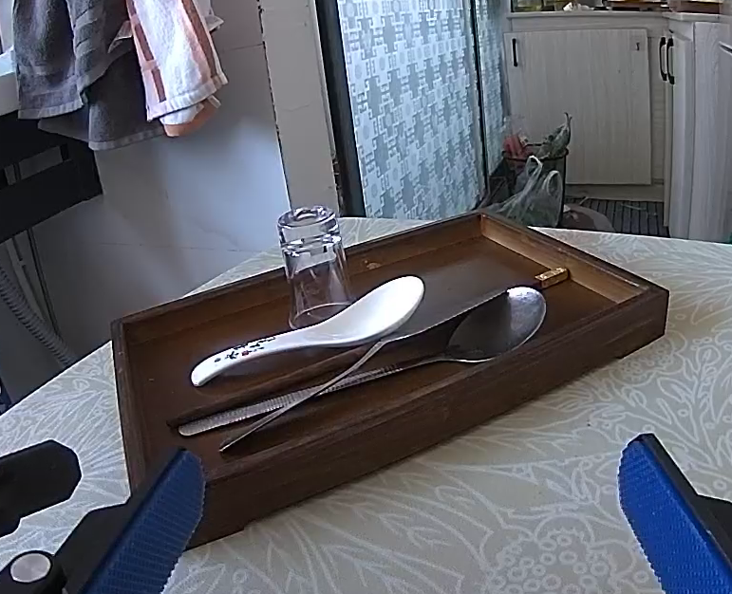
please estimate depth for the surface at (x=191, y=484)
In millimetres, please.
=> 105 mm.
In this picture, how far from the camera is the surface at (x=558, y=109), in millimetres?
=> 1999 mm.
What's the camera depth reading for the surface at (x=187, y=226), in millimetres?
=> 901 mm.
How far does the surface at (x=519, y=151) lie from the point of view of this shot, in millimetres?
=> 1871 mm.
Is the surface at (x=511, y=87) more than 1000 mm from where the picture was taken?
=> Yes.
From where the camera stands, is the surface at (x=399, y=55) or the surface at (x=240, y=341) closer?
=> The surface at (x=240, y=341).
